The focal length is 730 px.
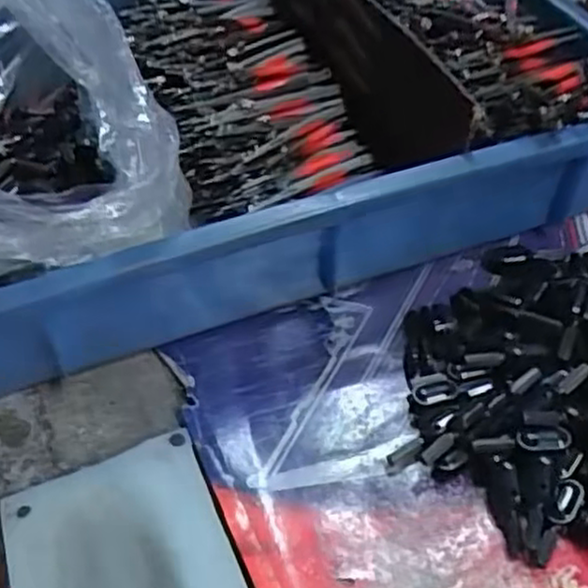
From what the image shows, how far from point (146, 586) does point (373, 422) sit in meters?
0.136

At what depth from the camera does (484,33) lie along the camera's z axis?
446 mm

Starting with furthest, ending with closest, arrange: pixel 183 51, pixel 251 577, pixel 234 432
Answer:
pixel 183 51 → pixel 234 432 → pixel 251 577

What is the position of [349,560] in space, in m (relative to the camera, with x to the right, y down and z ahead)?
(0.024, 0.117, 0.314)

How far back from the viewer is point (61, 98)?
0.500 metres

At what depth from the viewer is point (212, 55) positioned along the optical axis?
47.5 cm

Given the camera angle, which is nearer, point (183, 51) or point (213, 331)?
point (213, 331)

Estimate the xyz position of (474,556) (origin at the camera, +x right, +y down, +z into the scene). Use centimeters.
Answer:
(7.9, 11.6, 31.7)

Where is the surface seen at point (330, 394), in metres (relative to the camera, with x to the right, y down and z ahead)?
(0.019, 0.053, 0.379)

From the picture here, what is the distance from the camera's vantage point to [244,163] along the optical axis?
41.8 centimetres

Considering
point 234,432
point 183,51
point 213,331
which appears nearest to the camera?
point 234,432

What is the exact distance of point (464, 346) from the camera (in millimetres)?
387

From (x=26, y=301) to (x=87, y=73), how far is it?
0.160 metres

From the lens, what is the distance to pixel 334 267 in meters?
0.395

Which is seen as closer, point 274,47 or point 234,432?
point 234,432

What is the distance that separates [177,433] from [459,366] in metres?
0.147

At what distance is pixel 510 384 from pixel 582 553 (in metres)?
0.084

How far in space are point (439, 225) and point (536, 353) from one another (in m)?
0.091

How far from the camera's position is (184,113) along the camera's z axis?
440 millimetres

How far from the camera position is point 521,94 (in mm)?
400

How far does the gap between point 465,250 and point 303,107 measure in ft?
0.434

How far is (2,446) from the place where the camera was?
1.173ft

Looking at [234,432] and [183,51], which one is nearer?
[234,432]
